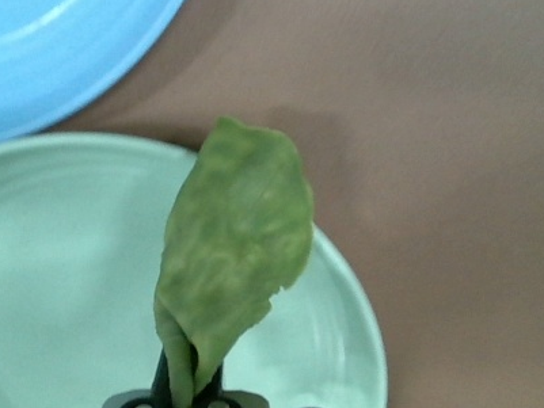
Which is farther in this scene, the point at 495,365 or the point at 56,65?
the point at 495,365

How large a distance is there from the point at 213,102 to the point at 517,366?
0.16 m

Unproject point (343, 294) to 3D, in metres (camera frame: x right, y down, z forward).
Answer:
(0.024, 0.030, 0.180)

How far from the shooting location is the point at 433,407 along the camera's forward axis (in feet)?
0.75

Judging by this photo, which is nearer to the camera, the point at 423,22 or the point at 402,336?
the point at 423,22

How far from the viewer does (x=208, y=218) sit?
0.14 metres

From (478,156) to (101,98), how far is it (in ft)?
0.43

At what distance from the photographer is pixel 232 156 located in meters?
0.14

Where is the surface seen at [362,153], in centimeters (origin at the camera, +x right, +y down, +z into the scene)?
(3.1, -1.8, 18.6)

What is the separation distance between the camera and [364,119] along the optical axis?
0.18m

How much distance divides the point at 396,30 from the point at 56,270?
0.487 ft

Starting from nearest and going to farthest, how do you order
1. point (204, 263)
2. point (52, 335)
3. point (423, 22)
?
point (204, 263), point (423, 22), point (52, 335)

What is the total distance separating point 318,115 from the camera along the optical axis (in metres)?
0.18

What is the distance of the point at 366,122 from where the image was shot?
182 millimetres

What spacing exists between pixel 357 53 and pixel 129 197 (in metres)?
0.09

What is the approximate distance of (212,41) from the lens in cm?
16.9

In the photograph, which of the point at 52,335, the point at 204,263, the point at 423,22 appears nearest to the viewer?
the point at 204,263

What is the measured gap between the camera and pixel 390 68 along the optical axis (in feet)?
0.57

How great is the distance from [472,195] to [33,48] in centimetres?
15.8

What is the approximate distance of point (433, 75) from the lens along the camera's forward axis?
177 mm

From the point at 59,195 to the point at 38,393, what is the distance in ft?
0.30

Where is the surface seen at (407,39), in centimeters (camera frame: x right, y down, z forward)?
(4.4, -5.4, 17.2)

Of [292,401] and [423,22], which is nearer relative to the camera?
[423,22]
